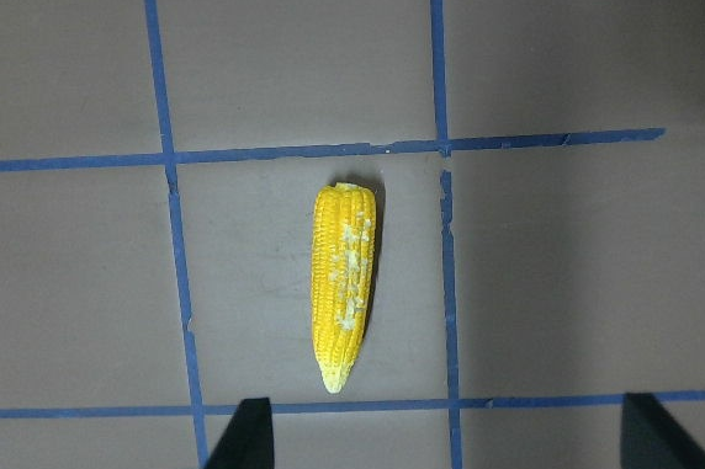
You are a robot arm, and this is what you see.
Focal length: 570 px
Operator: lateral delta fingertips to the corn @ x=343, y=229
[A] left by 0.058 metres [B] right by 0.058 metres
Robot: A
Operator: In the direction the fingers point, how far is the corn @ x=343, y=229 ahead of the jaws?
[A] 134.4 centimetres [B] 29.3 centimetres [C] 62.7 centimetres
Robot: B
